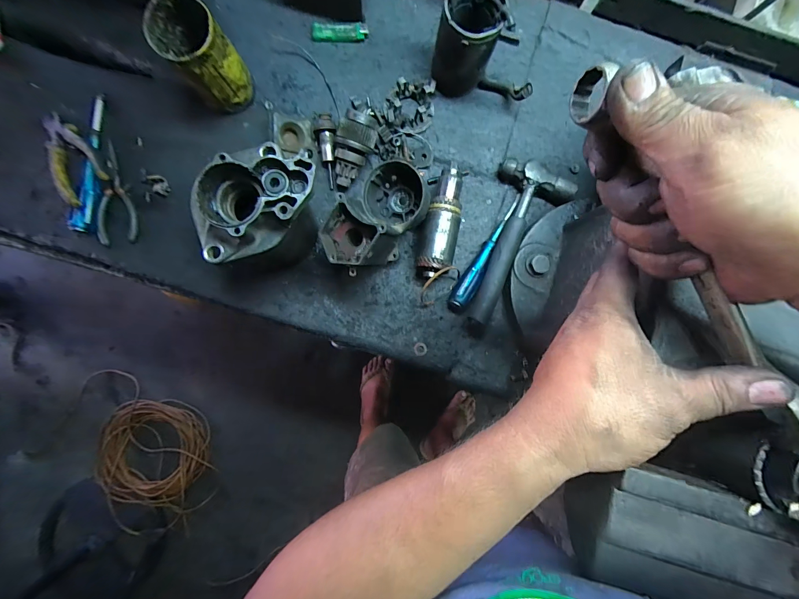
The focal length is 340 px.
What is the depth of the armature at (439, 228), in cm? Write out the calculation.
Edge pixels: (454, 163), (430, 278)
Physical size across the view: about 15.9 cm
Apparent size = sqrt((454 - 430)^2 + (278 - 163)^2) = 117 px
Depth = focal length * physical size / apparent size = 340 * 15.9 / 117 = 46.2 cm
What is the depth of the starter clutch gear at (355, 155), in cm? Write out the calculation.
Edge pixels: (365, 111), (338, 191)
Physical size across the view: about 11.7 cm
Apparent size = sqrt((365 - 338)^2 + (191 - 111)^2) = 84 px
Depth = focal length * physical size / apparent size = 340 * 11.7 / 84 = 47.4 cm
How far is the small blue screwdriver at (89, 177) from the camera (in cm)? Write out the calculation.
Edge pixels: (104, 97), (75, 231)
Physical size across the view: about 18.6 cm
Apparent size = sqrt((104 - 75)^2 + (231 - 97)^2) = 137 px
Depth = focal length * physical size / apparent size = 340 * 18.6 / 137 = 46.2 cm
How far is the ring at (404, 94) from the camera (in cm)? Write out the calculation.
Edge pixels: (405, 78), (405, 131)
Physical size across the view: about 7.4 cm
Apparent size = 131 - 78 = 53 px
Depth = focal length * physical size / apparent size = 340 * 7.4 / 53 = 47.5 cm
